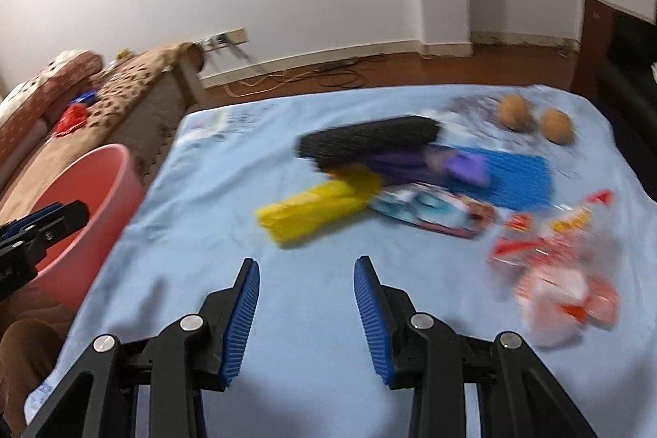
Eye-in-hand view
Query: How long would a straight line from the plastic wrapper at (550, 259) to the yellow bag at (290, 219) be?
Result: 16.8 centimeters.
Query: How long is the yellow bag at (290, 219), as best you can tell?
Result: 9.1 centimeters.
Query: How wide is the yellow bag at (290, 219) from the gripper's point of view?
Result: 2.8 centimeters.
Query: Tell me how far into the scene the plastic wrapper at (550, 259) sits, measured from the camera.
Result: 11.6 centimeters.
